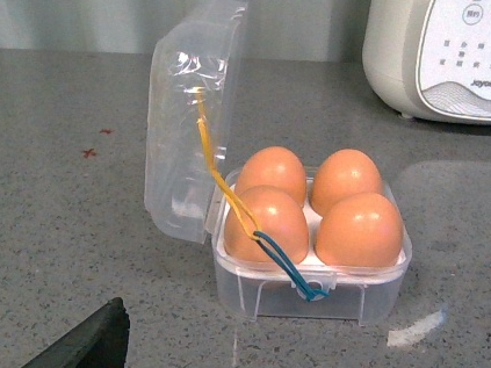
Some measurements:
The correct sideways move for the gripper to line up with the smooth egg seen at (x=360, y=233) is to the right.
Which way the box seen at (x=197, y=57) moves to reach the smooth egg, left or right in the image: right.
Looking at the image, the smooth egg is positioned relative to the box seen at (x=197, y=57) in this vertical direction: down.
